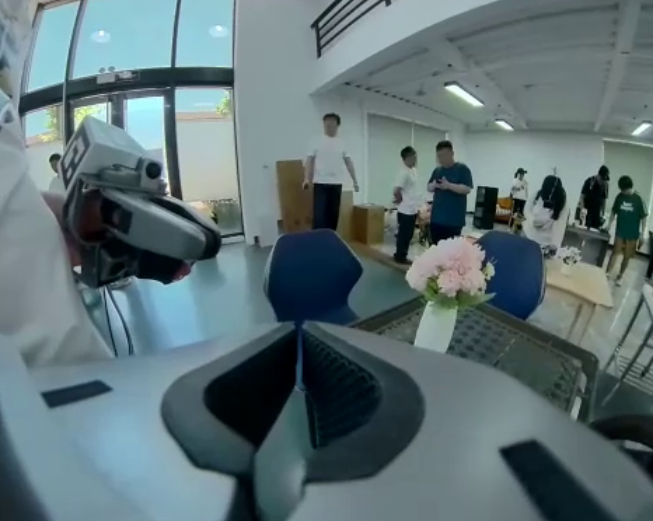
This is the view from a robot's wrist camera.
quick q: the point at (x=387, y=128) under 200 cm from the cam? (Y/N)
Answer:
N
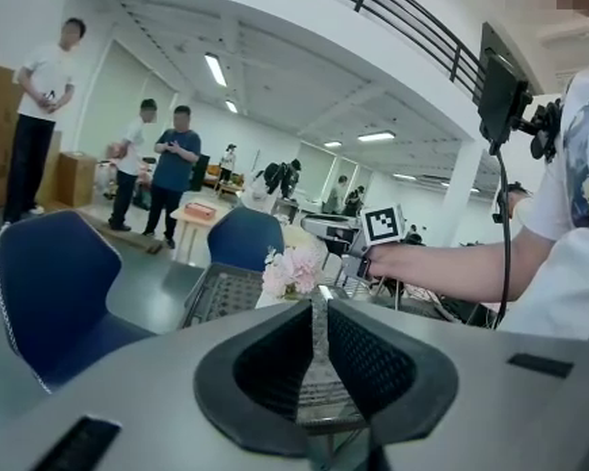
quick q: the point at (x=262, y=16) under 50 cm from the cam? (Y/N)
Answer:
N
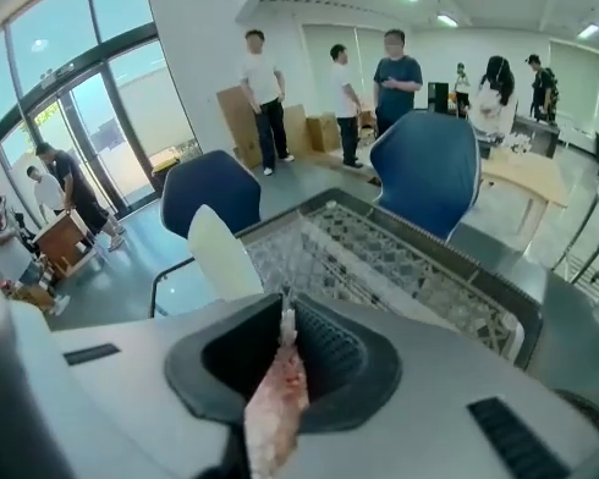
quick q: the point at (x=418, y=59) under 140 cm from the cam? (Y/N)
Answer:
N
